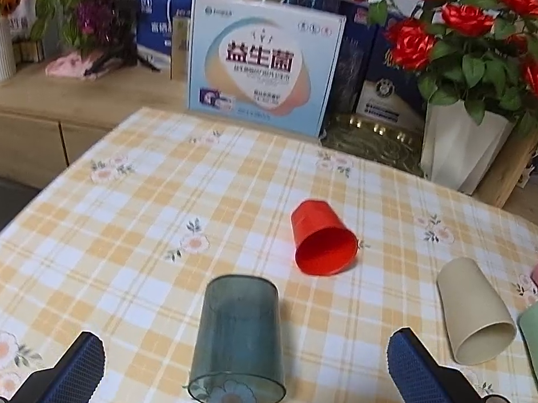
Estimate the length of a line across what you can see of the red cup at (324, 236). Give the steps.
True span: about 8.0 cm
Edge pixels: (322, 201), (328, 275)
Apparent span = sqrt((328 - 322)^2 + (275 - 201)^2) = 74 px
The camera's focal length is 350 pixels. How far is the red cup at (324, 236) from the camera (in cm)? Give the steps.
Depth = focal length * true span / apparent span = 350 * 8.0 / 74 = 37.8 cm
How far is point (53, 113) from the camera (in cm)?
66.8
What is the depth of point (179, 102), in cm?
71.5
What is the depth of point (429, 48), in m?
0.39
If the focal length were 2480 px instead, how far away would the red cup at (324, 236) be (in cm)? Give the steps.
Depth = focal length * true span / apparent span = 2480 * 8.0 / 74 = 268.1 cm
